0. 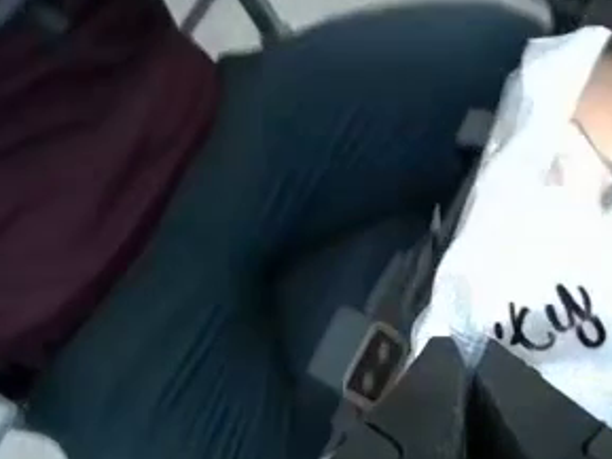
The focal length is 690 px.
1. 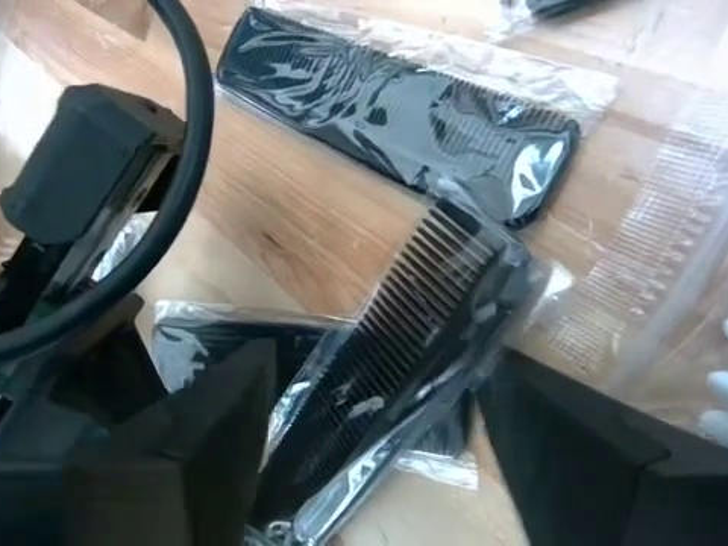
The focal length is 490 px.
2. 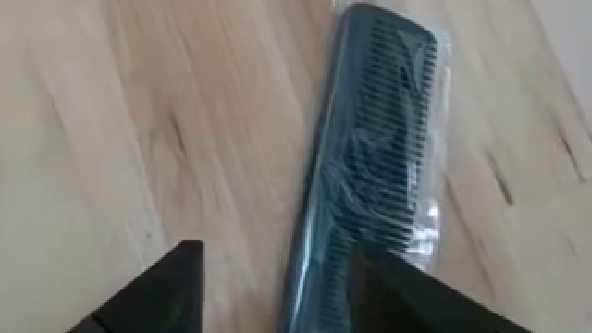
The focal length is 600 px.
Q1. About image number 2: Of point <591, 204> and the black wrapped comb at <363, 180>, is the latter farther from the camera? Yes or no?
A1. no

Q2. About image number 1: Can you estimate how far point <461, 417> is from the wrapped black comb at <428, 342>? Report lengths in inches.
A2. My estimate is 0.7 inches.

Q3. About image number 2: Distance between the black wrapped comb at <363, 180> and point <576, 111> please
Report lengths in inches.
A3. Straight line: 3.0 inches.

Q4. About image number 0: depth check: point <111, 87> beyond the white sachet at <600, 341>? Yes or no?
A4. yes

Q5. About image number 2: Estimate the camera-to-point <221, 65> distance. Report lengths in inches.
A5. I'd say 6.0 inches.

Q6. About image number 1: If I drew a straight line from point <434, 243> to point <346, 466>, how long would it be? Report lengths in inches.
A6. Roughly 2.4 inches.

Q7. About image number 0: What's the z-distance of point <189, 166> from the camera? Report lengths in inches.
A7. It's roughly 28.6 inches from the lens.

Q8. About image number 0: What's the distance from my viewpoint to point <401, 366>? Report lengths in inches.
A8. About 15.5 inches from the camera.

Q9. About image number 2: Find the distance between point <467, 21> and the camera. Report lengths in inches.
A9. Close to 7.3 inches.

